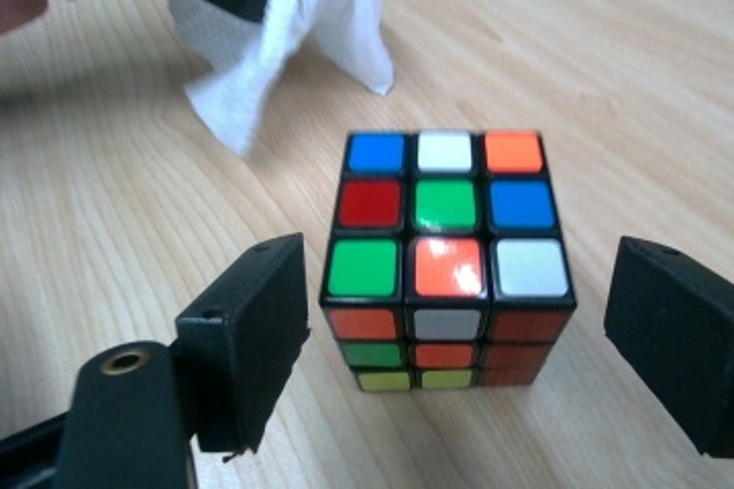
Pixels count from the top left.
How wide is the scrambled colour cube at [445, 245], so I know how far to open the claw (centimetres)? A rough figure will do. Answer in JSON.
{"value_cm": 5}
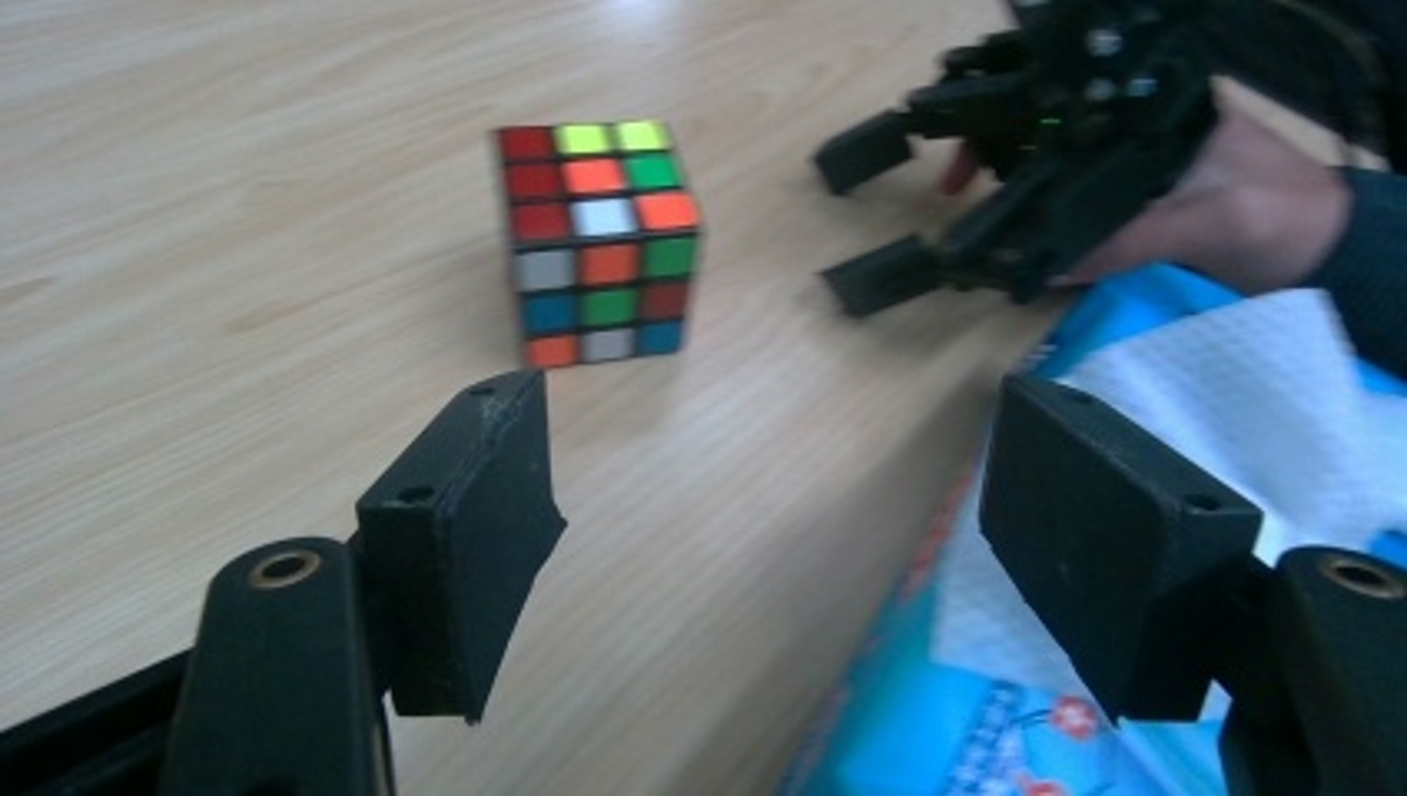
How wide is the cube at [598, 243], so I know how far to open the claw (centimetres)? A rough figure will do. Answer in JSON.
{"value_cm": 5}
